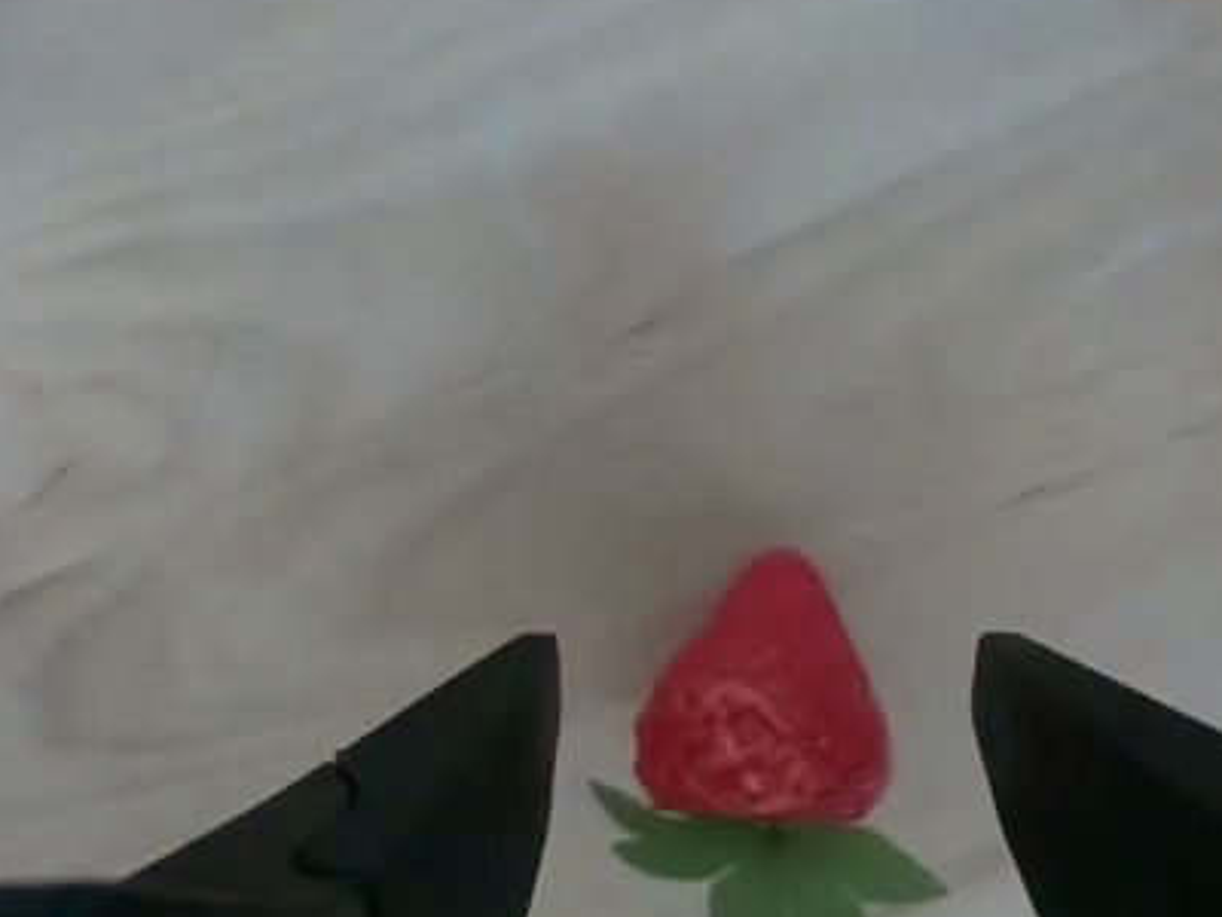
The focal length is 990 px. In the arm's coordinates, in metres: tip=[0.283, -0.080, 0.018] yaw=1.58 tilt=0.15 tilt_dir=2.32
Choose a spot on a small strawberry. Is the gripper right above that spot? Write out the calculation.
Small strawberry: pixel (765, 704)
Where the gripper would land: (777, 686)
Gap right in the image ≈ -0.002 m
Gap up in the image ≈ -0.001 m
Image right, in the arm's axes = (cos(yaw), sin(yaw)) = (cos(1.58), sin(1.58)) = (-0.009, 1.000)
Image up, in the arm's axes = (-sin(yaw), cos(yaw)) = (-1.000, -0.009)
Move = gap right * image right + gap up * image up = -0.002 * (-0.009, 1.000) + (-0.001) * (-1.000, -0.009) = (0.001, -0.002) m
Target = tip + move = (0.283, -0.080) + (0.001, -0.002) = (0.284, -0.082) m
Distance to move = sqrt(0.001^2 + (-0.002)^2) = 0.002 m
Lined up (within 0.02 m)? 0.002 < 0.02, so yes
